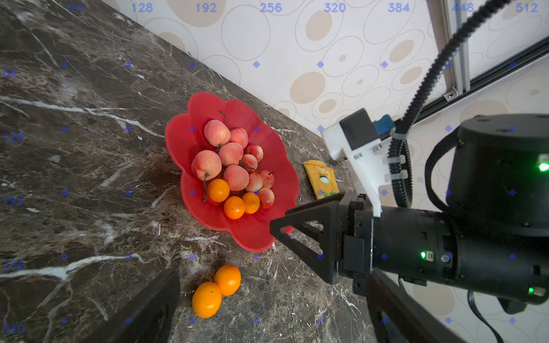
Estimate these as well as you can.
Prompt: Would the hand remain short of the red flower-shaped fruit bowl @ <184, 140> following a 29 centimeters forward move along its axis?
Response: no

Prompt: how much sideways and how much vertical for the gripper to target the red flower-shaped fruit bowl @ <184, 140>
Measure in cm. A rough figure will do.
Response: Jog 12 centimeters left and 0 centimeters up.

